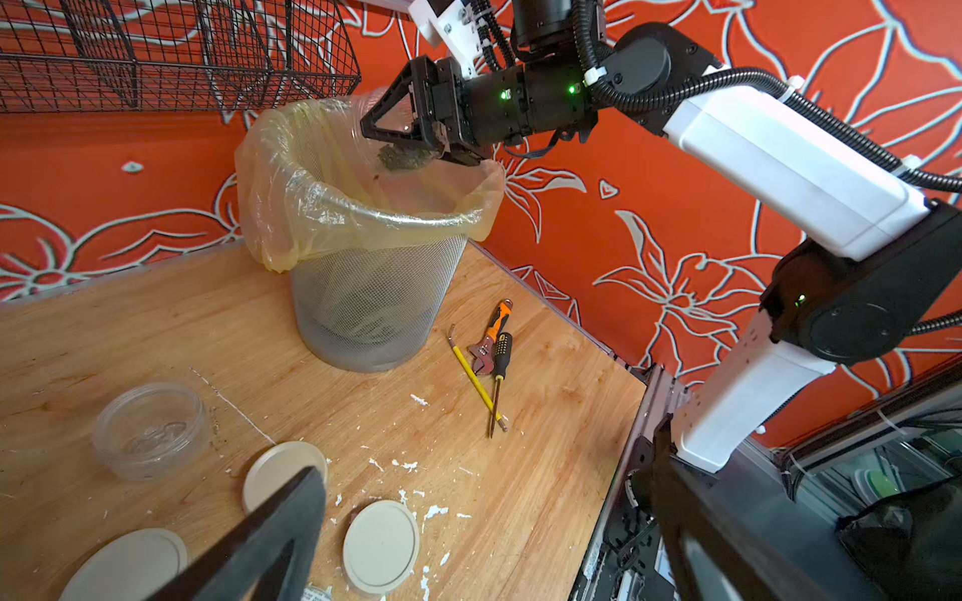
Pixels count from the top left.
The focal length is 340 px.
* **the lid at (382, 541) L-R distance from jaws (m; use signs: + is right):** -0.115
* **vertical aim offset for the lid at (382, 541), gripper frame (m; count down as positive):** +0.310
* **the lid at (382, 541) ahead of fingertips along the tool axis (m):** 0.152
